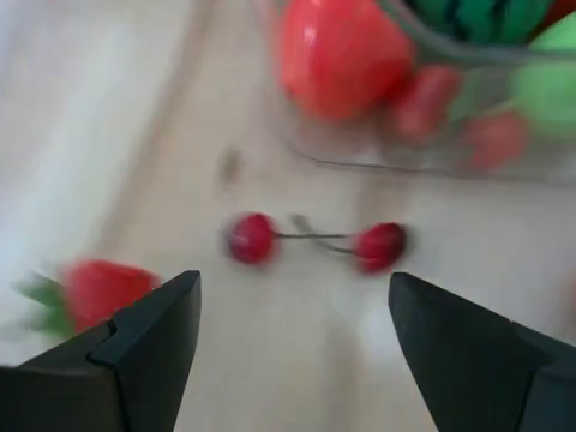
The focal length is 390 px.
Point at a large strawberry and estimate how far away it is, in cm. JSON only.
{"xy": [102, 287], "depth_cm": 14.2}
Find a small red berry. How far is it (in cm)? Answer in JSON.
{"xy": [251, 229], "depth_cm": 15.3}
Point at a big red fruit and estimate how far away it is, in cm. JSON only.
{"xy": [345, 48], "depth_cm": 14.6}
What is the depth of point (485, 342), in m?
0.07
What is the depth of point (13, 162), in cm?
19.3
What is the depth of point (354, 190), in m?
0.18
